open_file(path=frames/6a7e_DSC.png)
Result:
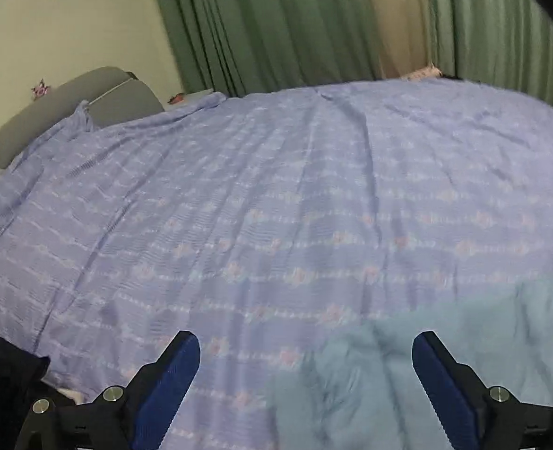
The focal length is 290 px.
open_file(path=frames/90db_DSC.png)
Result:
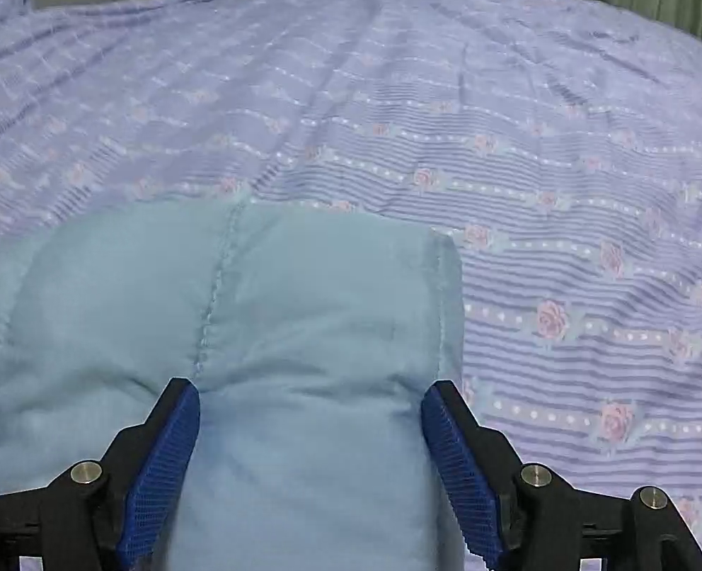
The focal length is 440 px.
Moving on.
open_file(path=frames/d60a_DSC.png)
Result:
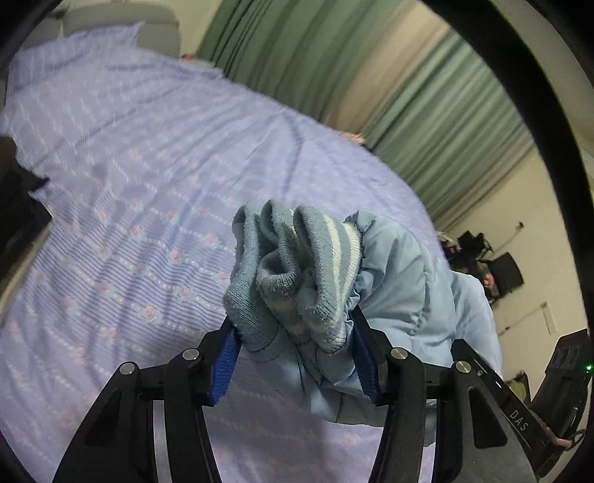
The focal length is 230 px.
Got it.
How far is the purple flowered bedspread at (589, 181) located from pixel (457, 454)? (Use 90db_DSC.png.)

10.3 inches

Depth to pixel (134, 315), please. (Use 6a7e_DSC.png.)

13.7 inches

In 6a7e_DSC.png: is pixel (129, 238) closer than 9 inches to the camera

No

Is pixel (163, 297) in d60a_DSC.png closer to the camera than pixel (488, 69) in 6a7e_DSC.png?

Yes

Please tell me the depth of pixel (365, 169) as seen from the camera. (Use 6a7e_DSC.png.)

18.4 inches

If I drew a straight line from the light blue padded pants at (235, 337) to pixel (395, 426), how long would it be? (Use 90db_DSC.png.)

2.2 inches

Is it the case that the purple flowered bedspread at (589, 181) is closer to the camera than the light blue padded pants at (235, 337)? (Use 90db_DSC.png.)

No

